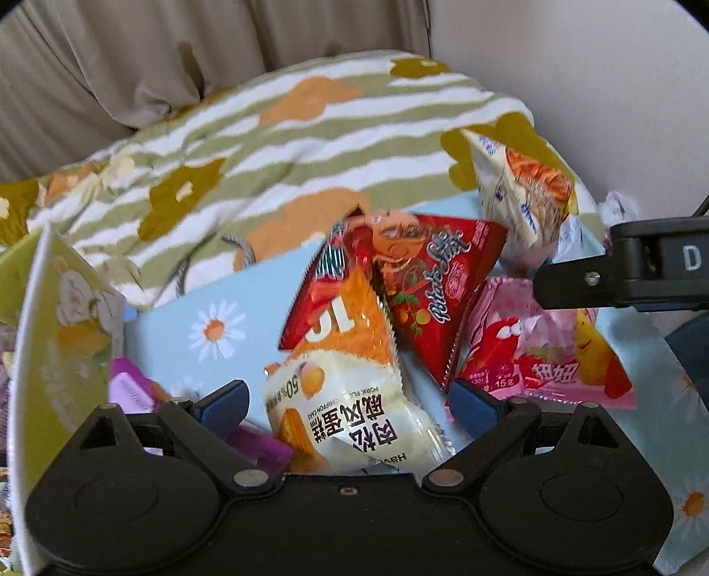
(1) What's the camera's distance to the spot at (273, 315)?
Solution: ~24.6 centimeters
(2) In this picture, how far from the camera is the spot at (577, 329)?
Solution: ~13.9 centimeters
(3) Tell me if the spot at (366, 137) is nearer to the camera than 30 centimeters. True or false?
Solution: false
